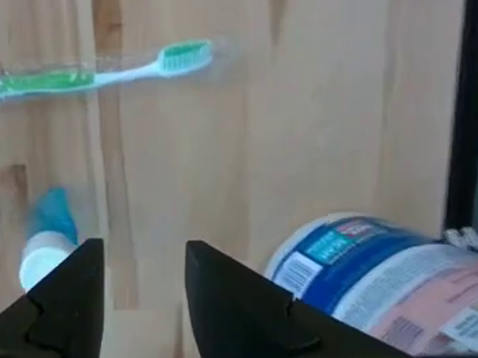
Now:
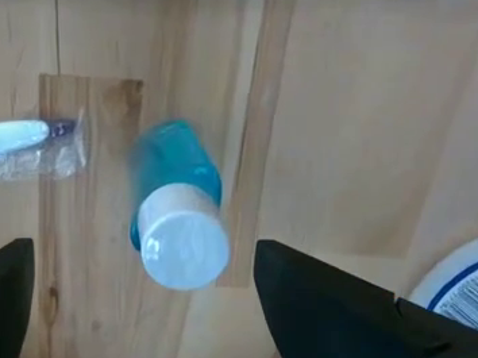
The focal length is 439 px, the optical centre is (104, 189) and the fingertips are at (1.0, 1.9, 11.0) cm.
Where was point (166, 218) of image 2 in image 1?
[30, 256]
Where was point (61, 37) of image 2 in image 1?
out of view
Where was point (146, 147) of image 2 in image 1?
[34, 212]
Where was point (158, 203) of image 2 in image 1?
[29, 248]
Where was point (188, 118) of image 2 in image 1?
[63, 184]
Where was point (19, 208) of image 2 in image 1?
out of view
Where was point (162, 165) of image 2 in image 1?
[44, 222]
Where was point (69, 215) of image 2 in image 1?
out of view
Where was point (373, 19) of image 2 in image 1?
[173, 99]
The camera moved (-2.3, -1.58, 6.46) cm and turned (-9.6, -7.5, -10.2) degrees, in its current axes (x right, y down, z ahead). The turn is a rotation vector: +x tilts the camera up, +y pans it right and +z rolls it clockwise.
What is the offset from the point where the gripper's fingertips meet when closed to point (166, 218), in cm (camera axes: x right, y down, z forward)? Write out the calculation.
Match in image 1: (30, 256)
Lens distortion: small
Corrected for the turn = (30, 256) rotated by (9.6, 7.5, 10.2) degrees = (84, 173)
Parallax in x = 84 - 166 = -82 px
Pixels from centre = 84 - 104 = -20 px
Depth = (focal length × move right - pixels from centre × move ahead) / parallax = (439 × (-2.3) - (-20) × 6.46) / (-82) = (-1009.7 - (-129.2)) / (-82) = -880.5 / (-82) = 10.7 cm
Right of the camera = (x - centre x) × depth / focal length = (166 - 104) × 10.7 / 439 = 1.5 cm
Down from the camera = (y - centre y) × depth / focal length = (218 - 189) × 10.7 / 439 = 0.7 cm
From the fingertips = (right, down, depth) - fingertips = (1.5, 0.7, 10.7) - (1.0, 1.9, 11.0) = (0.5, -1.2, -0.3) cm
Between the fingers? maybe
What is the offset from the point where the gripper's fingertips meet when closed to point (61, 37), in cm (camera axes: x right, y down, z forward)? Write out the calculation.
Match in image 1: out of view, so can't triangulate
Depth ≈ 18.3 cm
Right of the camera = (x - centre x) × depth / focal length = (61 - 104) × 18.3 / 439 = -1.8 cm
Down from the camera = (y - centre y) × depth / focal length = (37 - 189) × 18.3 / 439 = -6.3 cm
From the fingertips = (right, down, depth) - fingertips = (-1.8, -6.3, 18.3) - (1.0, 1.9, 11.0) = (-2.8, -8.2, 7.3) cm
Between the fingers? no
